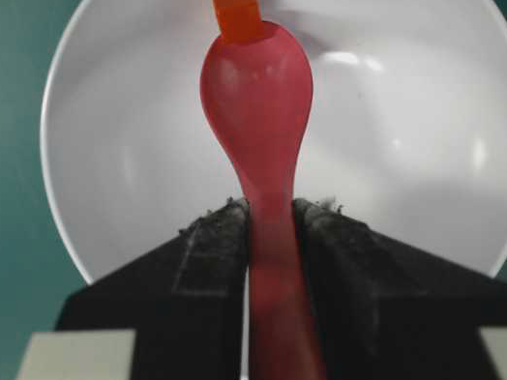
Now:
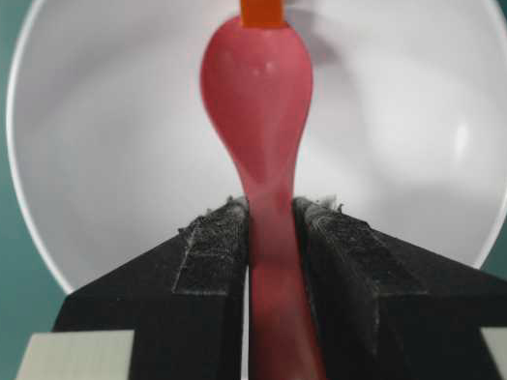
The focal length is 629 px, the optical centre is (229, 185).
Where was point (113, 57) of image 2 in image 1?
[141, 73]
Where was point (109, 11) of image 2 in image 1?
[139, 29]
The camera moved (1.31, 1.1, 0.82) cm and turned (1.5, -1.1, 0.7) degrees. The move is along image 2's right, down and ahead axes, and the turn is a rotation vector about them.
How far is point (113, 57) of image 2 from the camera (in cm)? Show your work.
In image 1: (141, 73)
Lens distortion: small
Corrected for the turn = (141, 73) rotated by (-1.5, 1.1, -0.7) degrees = (152, 91)
Parallax in x = 152 - 113 = 39 px
Pixels from centre = 152 - 229 = -77 px
Depth = (focal length * move right - pixels from centre * move ahead) / parallax = (629 * 1.31 - (-77) * 0.82) / 39 = (823.99 - (-63.14)) / 39 = 887.13 / 39 = 22.7 cm
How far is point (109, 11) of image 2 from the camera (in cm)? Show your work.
In image 1: (139, 29)
Lens distortion: small
Corrected for the turn = (139, 29) rotated by (-1.5, 1.1, -0.7) degrees = (150, 48)
Parallax in x = 150 - 109 = 41 px
Pixels from centre = 150 - 229 = -79 px
Depth = (focal length * move right - pixels from centre * move ahead) / parallax = (629 * 1.31 - (-79) * 0.82) / 41 = (823.99 - (-64.78)) / 41 = 888.77 / 41 = 21.7 cm
